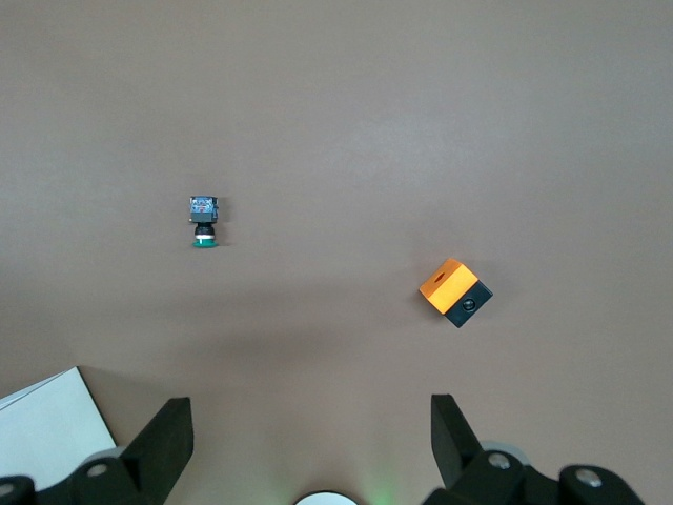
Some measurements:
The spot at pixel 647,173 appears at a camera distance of 62.9cm.
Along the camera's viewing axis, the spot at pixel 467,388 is 67.8cm out.
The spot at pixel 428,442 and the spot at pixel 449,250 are 33.0cm apart.
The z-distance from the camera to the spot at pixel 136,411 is 69.3cm.
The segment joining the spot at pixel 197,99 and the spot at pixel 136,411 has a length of 53.1cm.
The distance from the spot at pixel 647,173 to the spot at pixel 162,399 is 86.9cm.
